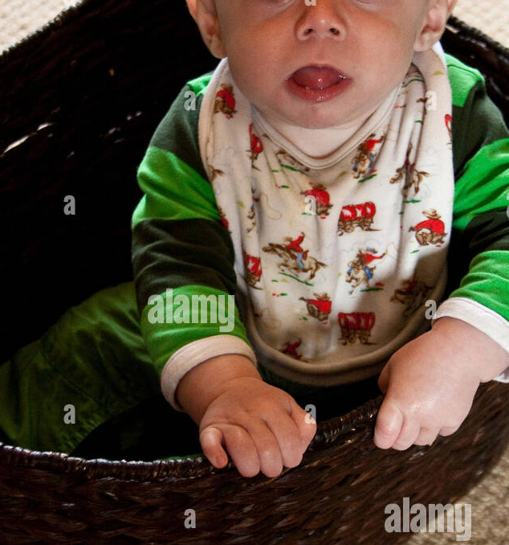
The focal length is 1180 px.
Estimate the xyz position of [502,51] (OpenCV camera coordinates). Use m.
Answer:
(0.21, -0.19, 1.04)

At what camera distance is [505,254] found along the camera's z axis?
2.54ft

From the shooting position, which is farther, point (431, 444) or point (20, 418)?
point (20, 418)

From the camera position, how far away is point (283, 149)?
2.79 ft

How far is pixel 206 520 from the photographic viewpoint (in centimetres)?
68

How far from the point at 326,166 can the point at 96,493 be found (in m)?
0.32

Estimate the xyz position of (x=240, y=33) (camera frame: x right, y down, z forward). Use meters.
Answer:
(-0.01, -0.15, 0.77)

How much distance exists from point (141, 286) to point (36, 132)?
234 millimetres

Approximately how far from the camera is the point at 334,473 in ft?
2.29

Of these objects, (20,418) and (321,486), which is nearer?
(321,486)

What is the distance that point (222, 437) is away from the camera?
2.18 ft

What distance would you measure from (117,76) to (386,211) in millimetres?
302

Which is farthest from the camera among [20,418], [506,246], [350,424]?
[20,418]

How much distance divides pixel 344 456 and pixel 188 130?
12.2 inches

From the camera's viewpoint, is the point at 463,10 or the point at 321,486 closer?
the point at 321,486

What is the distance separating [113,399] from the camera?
3.16 ft

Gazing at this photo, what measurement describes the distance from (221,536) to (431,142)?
319mm

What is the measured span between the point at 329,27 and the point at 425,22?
115 mm

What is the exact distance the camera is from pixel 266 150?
2.81ft

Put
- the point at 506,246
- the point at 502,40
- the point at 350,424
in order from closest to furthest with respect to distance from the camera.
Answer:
the point at 350,424 < the point at 506,246 < the point at 502,40

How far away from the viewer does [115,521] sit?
66 cm

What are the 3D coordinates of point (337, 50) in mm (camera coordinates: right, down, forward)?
(52, -139, 754)

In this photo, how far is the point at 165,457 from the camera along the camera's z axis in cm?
93
